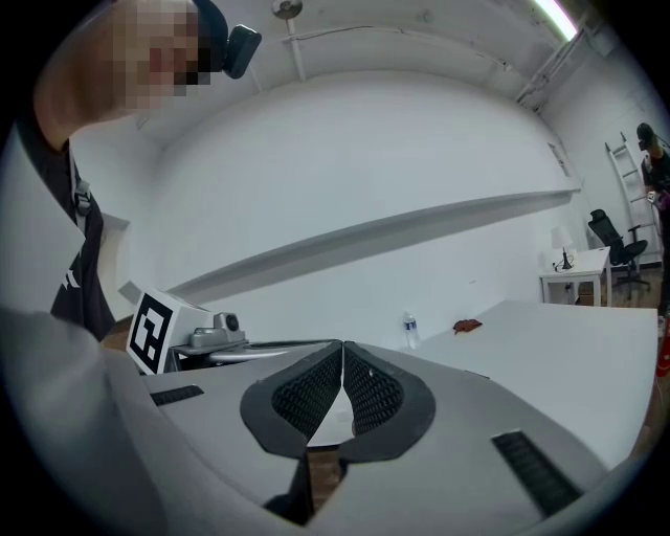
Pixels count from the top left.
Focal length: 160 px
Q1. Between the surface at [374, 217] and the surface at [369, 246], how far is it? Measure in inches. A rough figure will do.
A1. ~7 in

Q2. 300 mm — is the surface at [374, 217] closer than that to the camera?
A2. no

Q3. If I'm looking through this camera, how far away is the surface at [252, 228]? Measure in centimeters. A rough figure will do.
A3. 72 cm or so.

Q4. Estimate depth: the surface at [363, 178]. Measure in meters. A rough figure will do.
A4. It's about 0.72 m away.

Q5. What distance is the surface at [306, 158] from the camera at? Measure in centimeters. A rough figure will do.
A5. I'd estimate 73 cm.

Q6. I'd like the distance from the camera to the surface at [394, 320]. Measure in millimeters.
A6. Depth: 810 mm.

